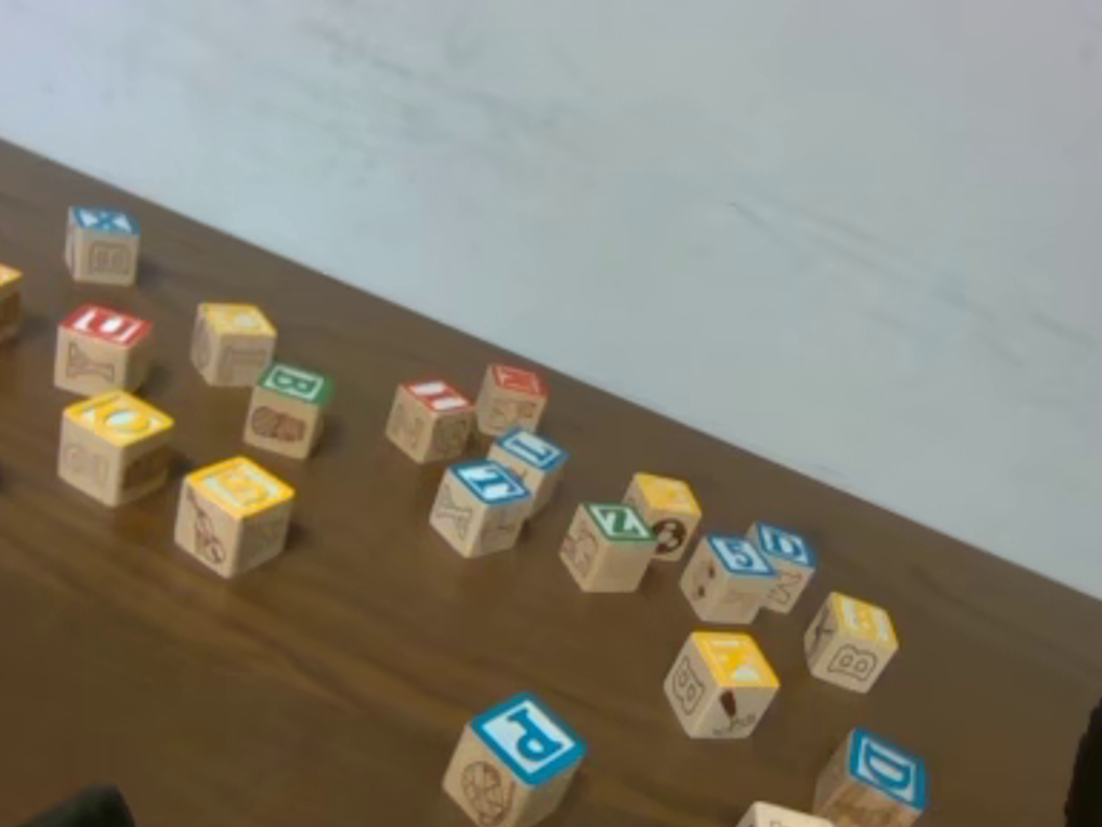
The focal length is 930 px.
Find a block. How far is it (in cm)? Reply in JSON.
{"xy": [513, 768], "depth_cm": 28.3}
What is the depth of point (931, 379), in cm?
58.5
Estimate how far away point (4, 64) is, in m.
0.594
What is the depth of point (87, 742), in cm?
27.2
